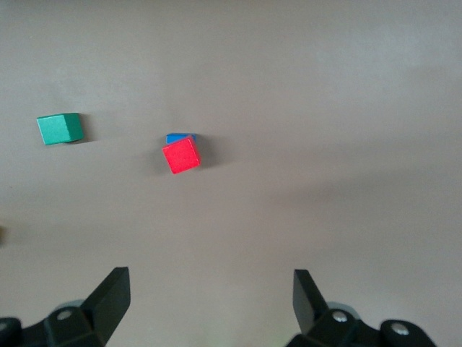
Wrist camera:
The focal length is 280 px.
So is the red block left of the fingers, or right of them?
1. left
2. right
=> 1
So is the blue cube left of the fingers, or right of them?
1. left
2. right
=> 1
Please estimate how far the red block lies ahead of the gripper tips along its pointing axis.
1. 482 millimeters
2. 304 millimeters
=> 2
